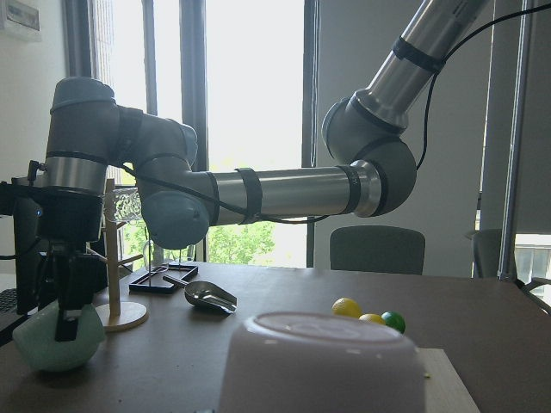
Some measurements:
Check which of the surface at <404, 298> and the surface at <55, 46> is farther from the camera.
the surface at <55, 46>
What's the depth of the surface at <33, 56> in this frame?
2.473 meters
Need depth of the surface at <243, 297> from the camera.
1.099 meters
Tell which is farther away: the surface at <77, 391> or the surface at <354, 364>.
the surface at <77, 391>
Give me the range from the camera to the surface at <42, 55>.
2.552 meters
